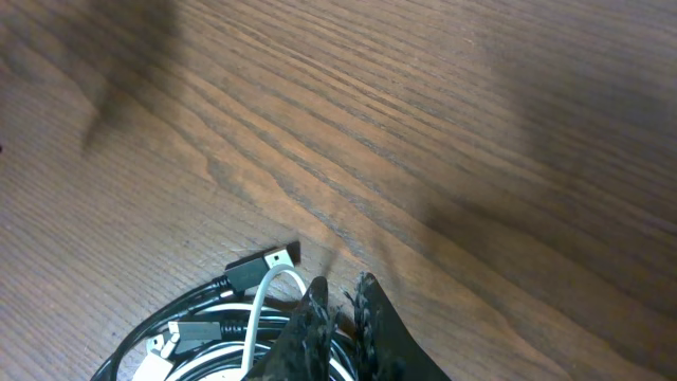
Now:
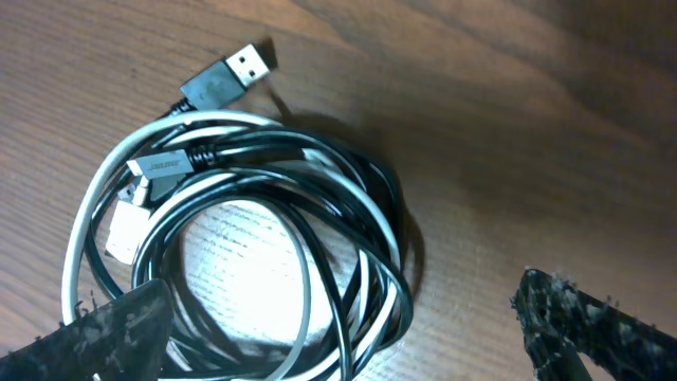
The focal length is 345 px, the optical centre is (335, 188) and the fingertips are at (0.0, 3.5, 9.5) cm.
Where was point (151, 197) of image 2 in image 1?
[176, 351]
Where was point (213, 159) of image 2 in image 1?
[240, 332]
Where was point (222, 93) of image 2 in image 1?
[256, 279]
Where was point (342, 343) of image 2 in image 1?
out of view
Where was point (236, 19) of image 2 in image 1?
[276, 222]
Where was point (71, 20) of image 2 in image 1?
[148, 194]
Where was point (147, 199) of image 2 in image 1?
[172, 352]
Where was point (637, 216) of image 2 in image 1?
out of view
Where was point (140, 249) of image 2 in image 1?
out of view
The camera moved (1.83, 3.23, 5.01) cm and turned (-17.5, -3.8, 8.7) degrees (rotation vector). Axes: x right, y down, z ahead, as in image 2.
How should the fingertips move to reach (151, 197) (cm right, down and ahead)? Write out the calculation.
In image 1: (176, 351)
Lens distortion: small
With the camera's turn undone = (176, 351) rotated by (17.5, 3.8, -8.7) degrees = (232, 250)
Disparity in x = 232 - 151 = 81 px
Pixels from centre = 232 - 335 = -103 px
Depth = (focal length * move right - pixels from centre * move ahead) / disparity = (345 * 1.83 - (-103) * 5.01) / 81 = (631.35 - (-516.03)) / 81 = 1147.38 / 81 = 14.2 cm
Right of the camera = (x - centre x) * depth / focal length = (151 - 335) * 14.2 / 345 = -7.6 cm
Down from the camera = (y - centre y) * depth / focal length = (197 - 188) * 14.2 / 345 = 0.4 cm
From the fingertips = (right, down, depth) - fingertips = (-7.6, 0.4, 14.2) - (0.0, 3.5, 9.5) = (-7.6, -3.1, 4.7) cm
If I closed now, would that point be between the fingertips? no
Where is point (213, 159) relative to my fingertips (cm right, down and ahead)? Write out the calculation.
In image 1: (240, 332)
Lens distortion: small
With the camera's turn undone = (240, 332) rotated by (17.5, 3.8, -8.7) degrees = (284, 228)
Disparity in x = 284 - 213 = 71 px
Pixels from centre = 284 - 335 = -51 px
Depth = (focal length * move right - pixels from centre * move ahead) / disparity = (345 * 1.83 - (-51) * 5.01) / 71 = (631.35 - (-255.51)) / 71 = 886.86 / 71 = 12.5 cm
Right of the camera = (x - centre x) * depth / focal length = (213 - 335) * 12.5 / 345 = -4.4 cm
Down from the camera = (y - centre y) * depth / focal length = (159 - 188) * 12.5 / 345 = -1.1 cm
From the fingertips = (right, down, depth) - fingertips = (-4.4, -1.1, 12.5) - (0.0, 3.5, 9.5) = (-4.4, -4.6, 3.0) cm
If I closed now, would that point be between the fingertips? no
